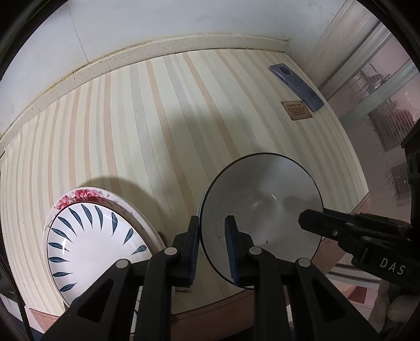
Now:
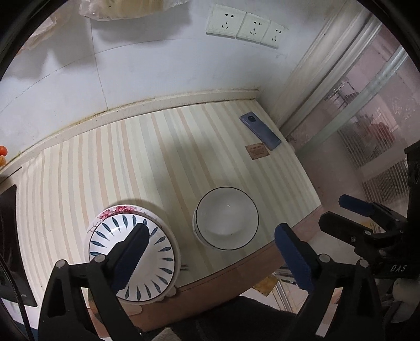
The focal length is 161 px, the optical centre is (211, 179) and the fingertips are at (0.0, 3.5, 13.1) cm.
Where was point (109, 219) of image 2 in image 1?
[67, 211]
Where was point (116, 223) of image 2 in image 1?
[78, 217]
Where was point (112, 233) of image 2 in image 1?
[74, 232]
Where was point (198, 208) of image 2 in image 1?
[209, 194]
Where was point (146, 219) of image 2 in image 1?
[114, 213]
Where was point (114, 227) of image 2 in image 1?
[76, 222]
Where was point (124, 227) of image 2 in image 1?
[88, 224]
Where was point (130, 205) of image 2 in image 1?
[92, 189]
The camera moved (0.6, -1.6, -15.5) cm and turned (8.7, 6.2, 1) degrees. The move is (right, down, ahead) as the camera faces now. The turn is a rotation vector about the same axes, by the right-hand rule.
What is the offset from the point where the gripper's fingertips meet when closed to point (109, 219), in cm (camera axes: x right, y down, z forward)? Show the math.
In image 1: (67, 211)
Lens distortion: too large to triangulate
Depth ≈ 26.5 cm
Right of the camera ≈ -20.2 cm
Down from the camera ≈ 8.0 cm
Offset = (right, down, depth) − fingertips = (-20.2, 8.0, 26.5) − (0.0, 3.5, 13.1) = (-20.2, 4.5, 13.4) cm
Between the fingers? no
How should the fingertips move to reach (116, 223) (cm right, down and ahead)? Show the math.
In image 1: (78, 217)
Lens distortion: too large to triangulate
Depth ≈ 27.5 cm
Right of the camera ≈ -19.1 cm
Down from the camera ≈ 8.8 cm
Offset = (right, down, depth) − fingertips = (-19.1, 8.8, 27.5) − (0.0, 3.5, 13.1) = (-19.1, 5.3, 14.4) cm
Between the fingers? no
